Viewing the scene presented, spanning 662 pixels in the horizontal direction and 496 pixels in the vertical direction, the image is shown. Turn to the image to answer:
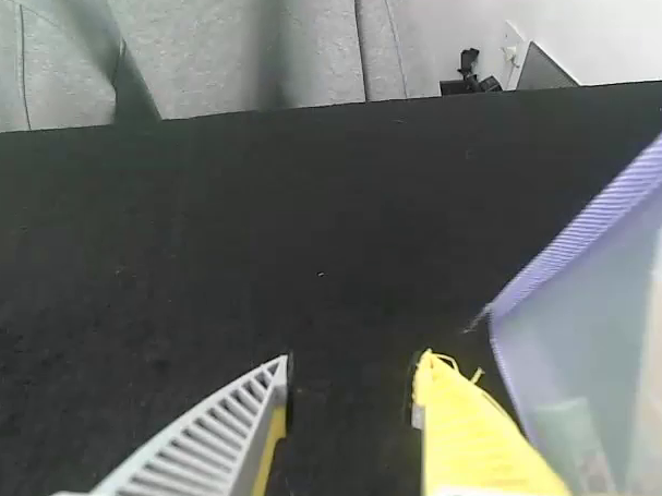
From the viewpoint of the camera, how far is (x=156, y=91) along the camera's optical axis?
1.943 ft

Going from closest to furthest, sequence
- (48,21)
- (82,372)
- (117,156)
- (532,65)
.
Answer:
(82,372), (117,156), (48,21), (532,65)

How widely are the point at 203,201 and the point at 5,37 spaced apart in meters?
0.395

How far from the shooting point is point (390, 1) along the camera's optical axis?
57.1cm

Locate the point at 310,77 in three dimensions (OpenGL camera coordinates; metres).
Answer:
(-0.025, 0.207, -0.600)

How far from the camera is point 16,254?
0.335m

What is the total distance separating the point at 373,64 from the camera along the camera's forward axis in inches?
24.09

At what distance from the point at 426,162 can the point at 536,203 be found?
8.6 cm

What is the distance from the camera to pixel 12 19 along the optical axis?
544mm

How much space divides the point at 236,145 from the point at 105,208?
0.115 metres

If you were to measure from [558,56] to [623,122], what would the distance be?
106.7cm

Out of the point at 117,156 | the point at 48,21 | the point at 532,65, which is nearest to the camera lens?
the point at 117,156

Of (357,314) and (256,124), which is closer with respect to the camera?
(357,314)

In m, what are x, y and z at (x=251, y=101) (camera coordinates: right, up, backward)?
(-0.098, 0.180, -0.605)

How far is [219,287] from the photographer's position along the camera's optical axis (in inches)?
12.40

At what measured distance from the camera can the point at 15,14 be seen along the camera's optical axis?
539mm

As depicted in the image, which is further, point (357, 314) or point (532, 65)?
point (532, 65)

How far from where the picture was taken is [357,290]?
12.34 inches

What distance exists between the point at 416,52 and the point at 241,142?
0.307 meters

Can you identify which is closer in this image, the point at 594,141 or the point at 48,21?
the point at 594,141

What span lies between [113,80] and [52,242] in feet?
1.090

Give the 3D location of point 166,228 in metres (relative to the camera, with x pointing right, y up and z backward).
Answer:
(-0.117, 0.014, -0.349)

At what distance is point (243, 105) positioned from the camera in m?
0.609
